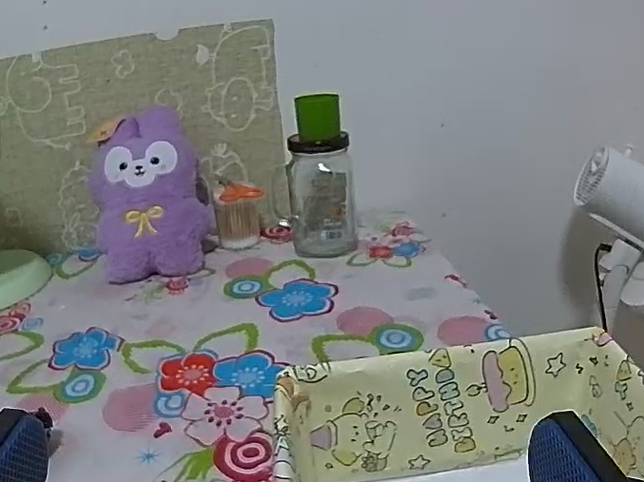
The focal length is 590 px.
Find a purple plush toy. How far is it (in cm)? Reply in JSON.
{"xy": [150, 226], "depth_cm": 67.1}
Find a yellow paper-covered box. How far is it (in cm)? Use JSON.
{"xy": [373, 419], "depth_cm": 31.8}
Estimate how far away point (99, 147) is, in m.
0.720
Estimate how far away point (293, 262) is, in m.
0.694
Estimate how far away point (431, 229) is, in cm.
85.9
